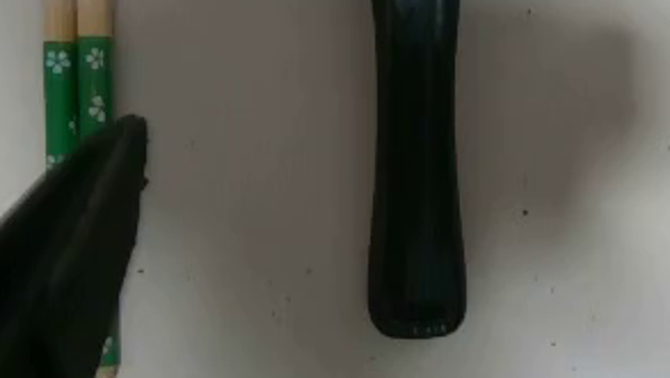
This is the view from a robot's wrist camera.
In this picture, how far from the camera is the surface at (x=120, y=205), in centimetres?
10.9
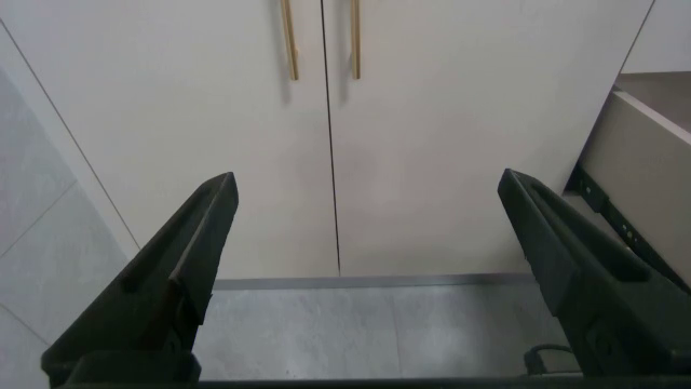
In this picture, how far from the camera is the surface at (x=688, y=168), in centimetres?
41.7
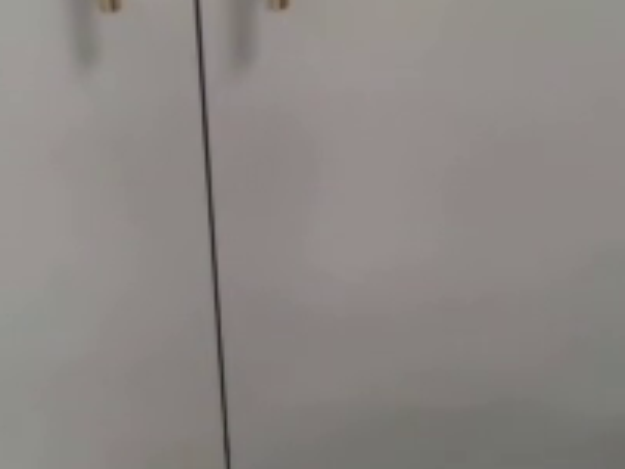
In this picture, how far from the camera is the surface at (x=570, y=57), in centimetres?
56.2
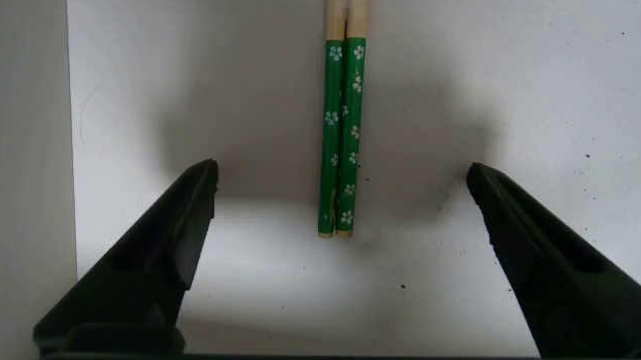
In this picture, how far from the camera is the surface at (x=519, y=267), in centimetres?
9.0
